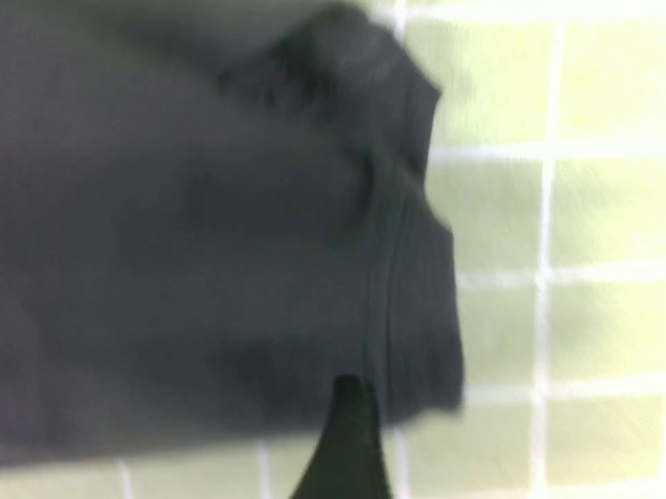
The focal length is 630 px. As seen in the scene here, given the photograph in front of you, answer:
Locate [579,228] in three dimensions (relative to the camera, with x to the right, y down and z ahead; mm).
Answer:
(77, -7, 202)

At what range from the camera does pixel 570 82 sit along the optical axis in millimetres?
190

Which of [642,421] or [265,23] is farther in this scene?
[642,421]

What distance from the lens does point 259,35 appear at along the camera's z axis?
0.18 metres

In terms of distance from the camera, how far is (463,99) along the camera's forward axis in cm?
18.7

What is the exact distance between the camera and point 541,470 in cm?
22.1

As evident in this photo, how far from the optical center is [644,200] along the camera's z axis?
202 millimetres

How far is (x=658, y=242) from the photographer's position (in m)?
0.21

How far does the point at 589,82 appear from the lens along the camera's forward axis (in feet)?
0.63

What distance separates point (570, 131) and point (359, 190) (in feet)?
0.22

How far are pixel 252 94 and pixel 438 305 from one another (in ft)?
0.28

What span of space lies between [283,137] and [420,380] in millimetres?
89

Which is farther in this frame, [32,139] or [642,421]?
[642,421]

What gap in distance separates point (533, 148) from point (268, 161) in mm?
80

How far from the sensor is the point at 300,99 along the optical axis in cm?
18.2

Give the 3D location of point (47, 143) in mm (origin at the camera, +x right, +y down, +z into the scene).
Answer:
(-81, -30, 177)

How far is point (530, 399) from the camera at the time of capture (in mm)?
214

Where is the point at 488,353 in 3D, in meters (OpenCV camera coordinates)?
(0.051, 0.034, 0.208)

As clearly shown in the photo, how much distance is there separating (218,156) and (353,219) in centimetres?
4.4

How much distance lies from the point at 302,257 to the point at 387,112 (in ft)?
0.16
